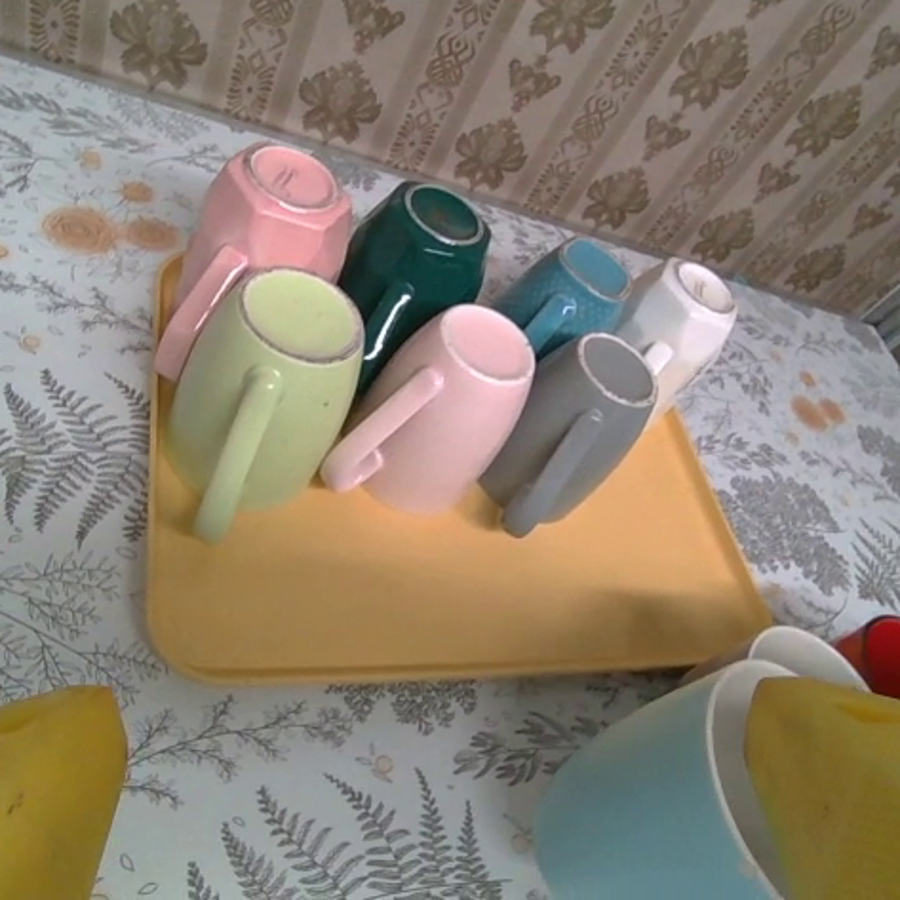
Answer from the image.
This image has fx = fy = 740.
If this image were split down the middle into two tiles, which tile would hold the light blue mug near (651, 813), left or right?
(a) right (b) left
=> a
Would a robot be mistaken if it reported that the pink mug near (444, 404) appears right of the light blue mug near (651, 813) in the camera image?
(a) yes (b) no
=> a
If the pink mug near (444, 404) were picked up and set down right beside the light blue mug near (651, 813), would it have moved mostly toward the camera or away from the camera?
(a) toward the camera (b) away from the camera
=> a
